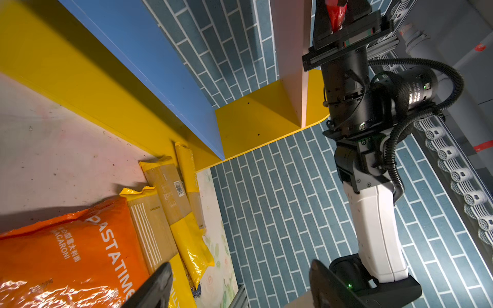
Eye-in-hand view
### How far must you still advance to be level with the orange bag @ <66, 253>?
Still 75 mm.

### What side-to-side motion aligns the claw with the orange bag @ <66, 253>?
Probably 194 mm to the left.

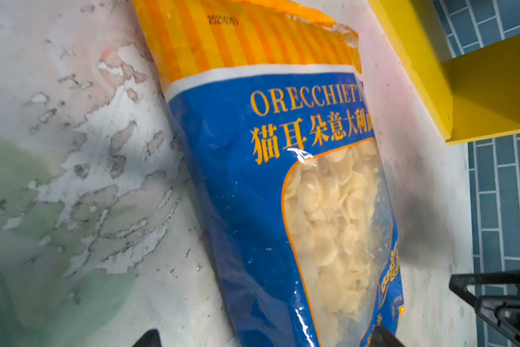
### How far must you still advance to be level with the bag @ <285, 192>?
Still 54 mm.

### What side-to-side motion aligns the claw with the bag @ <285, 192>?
Probably 12 mm to the right.

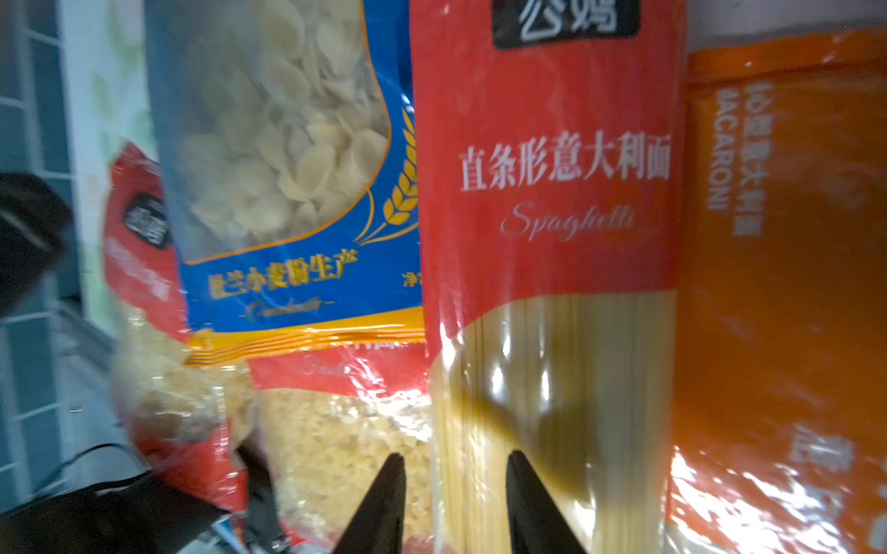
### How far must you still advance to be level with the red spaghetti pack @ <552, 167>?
Still 20 mm.

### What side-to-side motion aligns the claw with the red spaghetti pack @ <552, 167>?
Probably 26 mm to the right.

